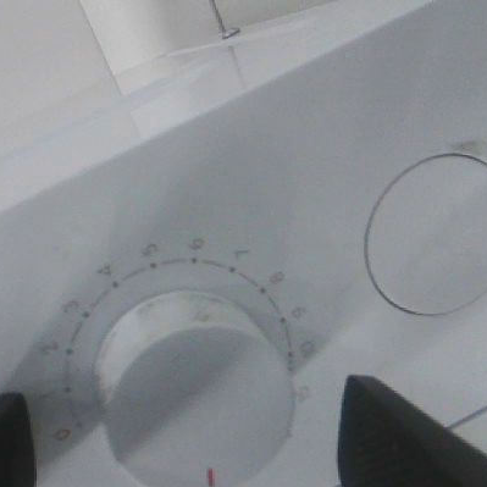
Operator: With y measured upward from the image's bottom edge, is the y of the flat round button at 441,233 less than the y of the numbered dial?
Robot: no
Operator: Sweeping the gripper from the image's right edge toward its left edge, which object does it meet first, the flat round button at 441,233 or the numbered dial?
Robot: the flat round button
Operator: If the picture were rotated 270 degrees clockwise, would the flat round button at 441,233 appear above or below the numbered dial?
Robot: above
Operator: Cropping slivers off the image's lower edge, which object is lost sooner, the numbered dial or the flat round button at 441,233?
Robot: the numbered dial
